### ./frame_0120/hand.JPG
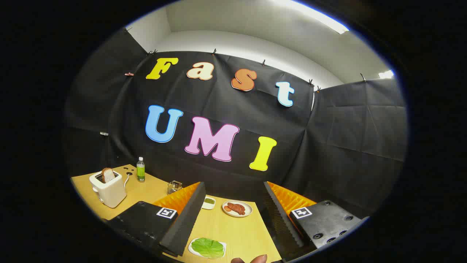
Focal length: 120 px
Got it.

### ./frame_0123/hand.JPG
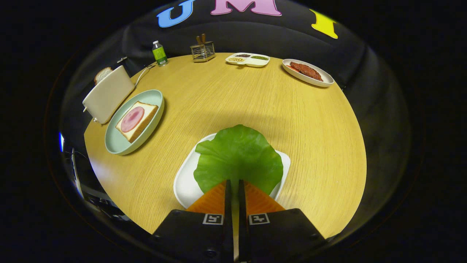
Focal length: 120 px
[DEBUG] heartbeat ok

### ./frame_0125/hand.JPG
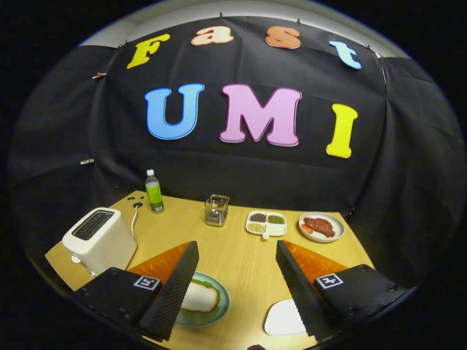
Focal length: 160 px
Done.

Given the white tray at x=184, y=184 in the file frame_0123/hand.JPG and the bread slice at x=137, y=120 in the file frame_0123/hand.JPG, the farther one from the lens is the bread slice.
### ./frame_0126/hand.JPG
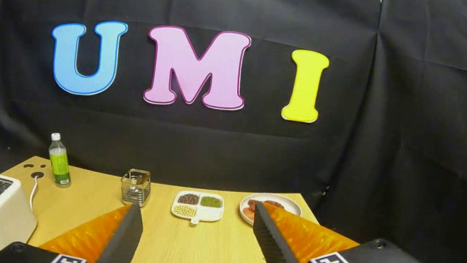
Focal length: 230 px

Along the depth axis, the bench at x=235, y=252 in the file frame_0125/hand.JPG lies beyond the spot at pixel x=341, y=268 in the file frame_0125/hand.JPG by 350 mm.
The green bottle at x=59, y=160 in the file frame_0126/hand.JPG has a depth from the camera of 575 mm.
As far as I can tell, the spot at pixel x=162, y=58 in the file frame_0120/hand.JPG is 766 mm from the camera.
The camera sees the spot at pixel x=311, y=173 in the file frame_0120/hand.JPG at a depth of 758 mm.
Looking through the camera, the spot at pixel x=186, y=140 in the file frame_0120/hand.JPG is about 801 mm away.
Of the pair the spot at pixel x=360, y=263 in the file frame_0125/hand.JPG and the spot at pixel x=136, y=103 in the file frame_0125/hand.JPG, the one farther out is the spot at pixel x=136, y=103 in the file frame_0125/hand.JPG.
